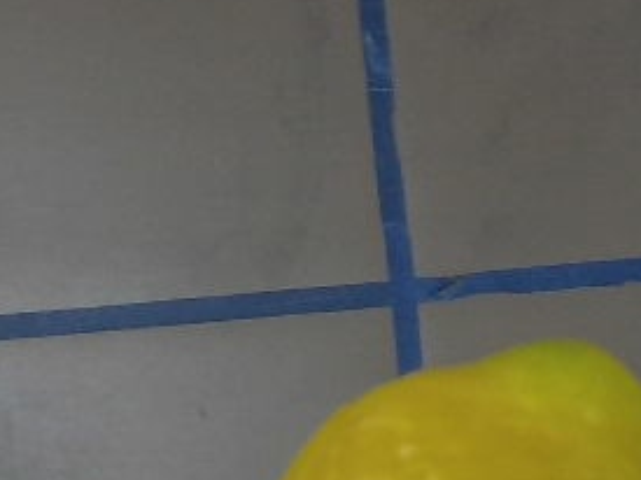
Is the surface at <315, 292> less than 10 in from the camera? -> no
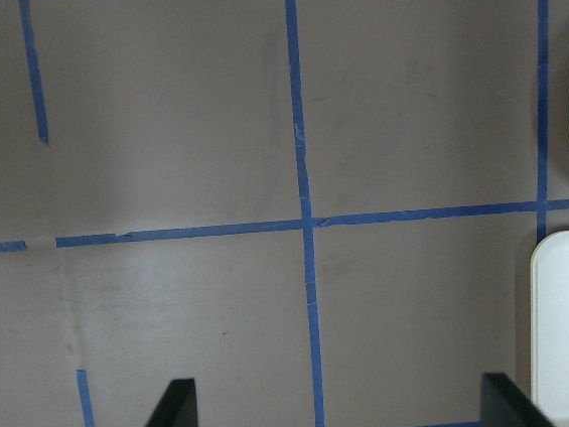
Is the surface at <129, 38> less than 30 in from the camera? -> yes
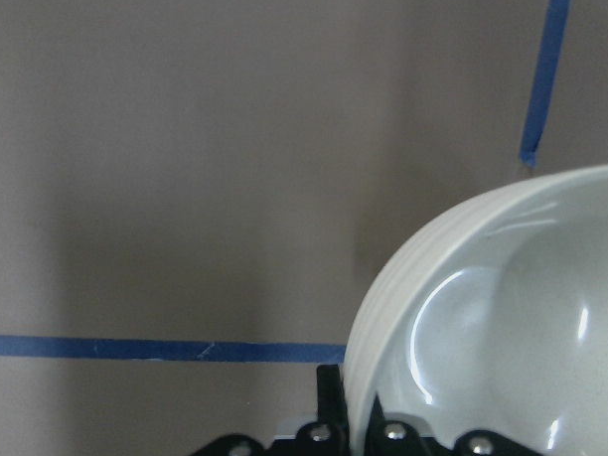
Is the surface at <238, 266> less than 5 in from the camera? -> no
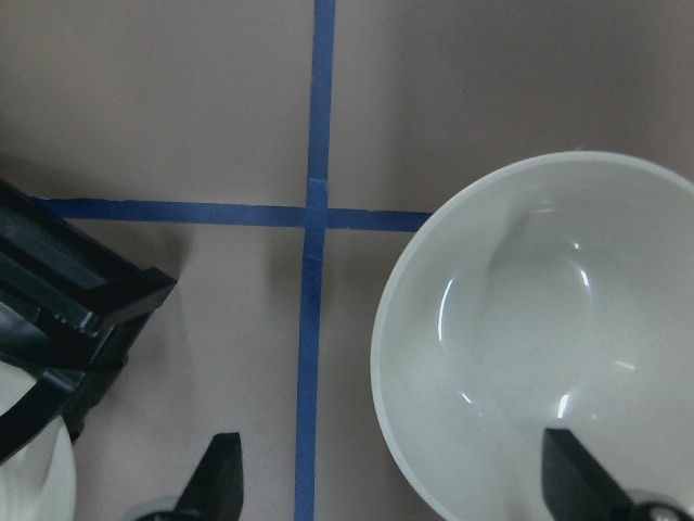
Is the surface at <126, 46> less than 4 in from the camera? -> no
